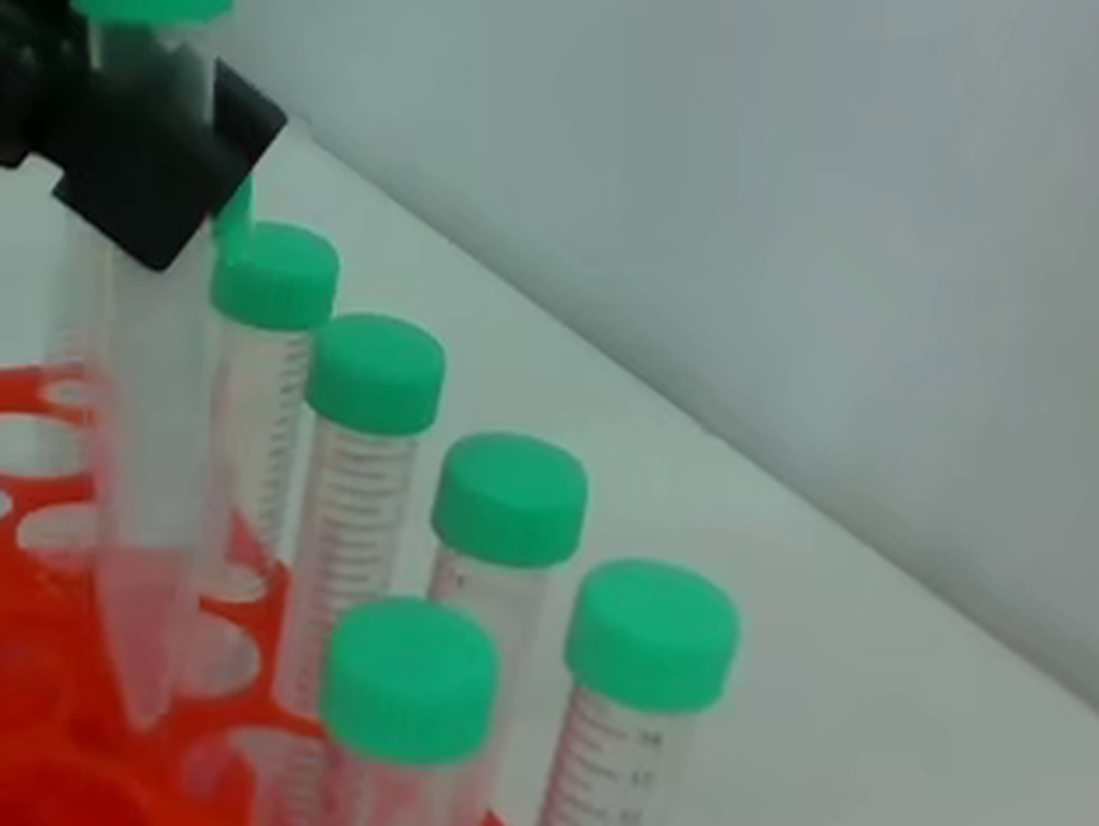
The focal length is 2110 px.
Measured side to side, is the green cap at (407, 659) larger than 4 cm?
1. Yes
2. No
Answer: 2
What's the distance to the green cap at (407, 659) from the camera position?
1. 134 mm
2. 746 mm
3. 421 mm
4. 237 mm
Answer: 4
